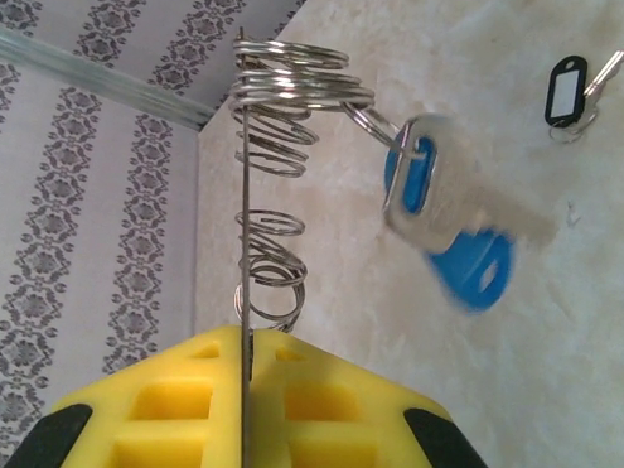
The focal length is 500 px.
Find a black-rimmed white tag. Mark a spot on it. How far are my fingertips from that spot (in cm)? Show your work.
Where the fingertips would meet: pixel (249, 358), depth ≈ 9.4 cm
Black-rimmed white tag: pixel (569, 77), depth ≈ 30.7 cm
Forward = object depth − fingertip depth = 30.7 − 9.4 = 21.3 cm
Right of the fingertips ≈ 20.2 cm
Down from the fingertips ≈ -9.6 cm
Total distance = √(forward² + right² + down²) = √(21.3² + 20.2² + (-9.6)²) = 30.9 cm
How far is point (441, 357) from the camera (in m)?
0.33
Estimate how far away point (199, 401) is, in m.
0.07
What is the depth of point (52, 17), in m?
0.77
